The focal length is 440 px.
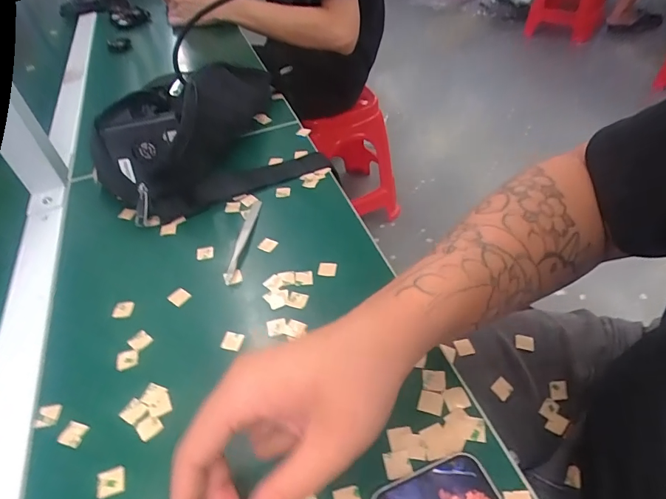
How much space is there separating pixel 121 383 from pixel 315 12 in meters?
0.88

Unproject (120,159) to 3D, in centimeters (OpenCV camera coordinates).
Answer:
(-22.3, -9.5, 45.8)

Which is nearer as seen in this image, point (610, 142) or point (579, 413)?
point (610, 142)

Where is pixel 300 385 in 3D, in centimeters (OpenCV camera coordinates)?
(-1.6, 6.6, 21.3)

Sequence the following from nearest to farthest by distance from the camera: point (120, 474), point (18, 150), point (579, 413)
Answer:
1. point (120, 474)
2. point (579, 413)
3. point (18, 150)

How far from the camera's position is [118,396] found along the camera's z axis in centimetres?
32.4

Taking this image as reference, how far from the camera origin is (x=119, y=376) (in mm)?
337

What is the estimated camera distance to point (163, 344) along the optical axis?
0.36 meters

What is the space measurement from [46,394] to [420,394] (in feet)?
0.92

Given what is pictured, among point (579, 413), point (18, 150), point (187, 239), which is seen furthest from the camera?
point (18, 150)

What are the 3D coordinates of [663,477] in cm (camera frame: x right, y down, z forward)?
(25.1, 17.3, 33.1)

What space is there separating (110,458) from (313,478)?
0.17m

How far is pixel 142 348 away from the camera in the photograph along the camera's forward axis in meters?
0.35

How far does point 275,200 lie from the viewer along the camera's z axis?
482 millimetres

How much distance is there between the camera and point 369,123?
1.34m

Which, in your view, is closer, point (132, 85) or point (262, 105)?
point (262, 105)

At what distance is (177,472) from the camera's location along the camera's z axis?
21.4 centimetres

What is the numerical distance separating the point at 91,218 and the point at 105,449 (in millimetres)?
288

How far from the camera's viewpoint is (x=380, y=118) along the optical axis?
1.37 m

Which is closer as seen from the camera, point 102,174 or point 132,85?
point 102,174

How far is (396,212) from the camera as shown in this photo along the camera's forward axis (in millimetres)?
1549

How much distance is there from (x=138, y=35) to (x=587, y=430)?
3.865ft

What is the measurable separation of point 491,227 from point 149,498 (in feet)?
0.92
